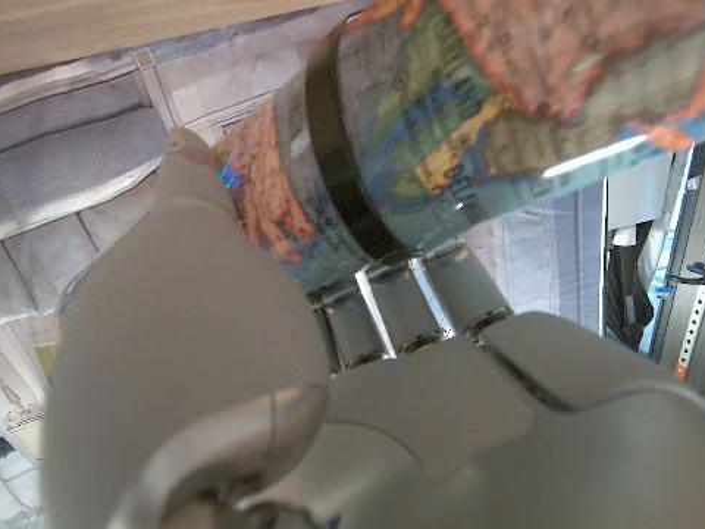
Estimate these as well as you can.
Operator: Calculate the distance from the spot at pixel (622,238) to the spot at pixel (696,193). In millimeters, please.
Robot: That's roughly 275 millimeters.
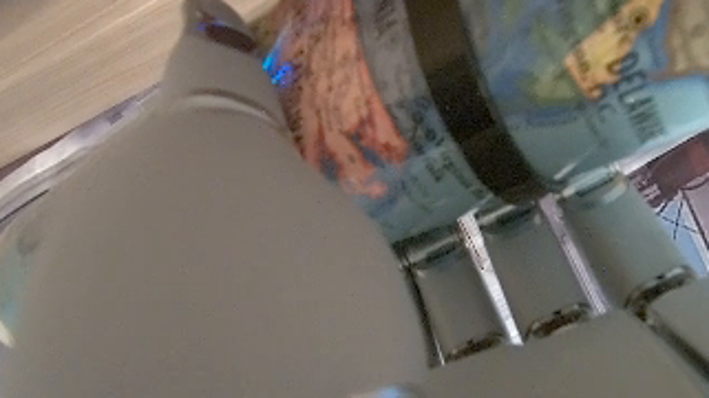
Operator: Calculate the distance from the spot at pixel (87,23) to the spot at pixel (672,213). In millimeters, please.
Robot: That's roughly 520 millimeters.
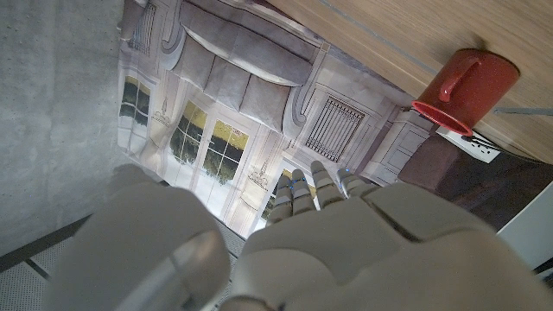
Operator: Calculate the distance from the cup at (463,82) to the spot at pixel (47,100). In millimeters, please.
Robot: That's roughly 1279 millimeters.
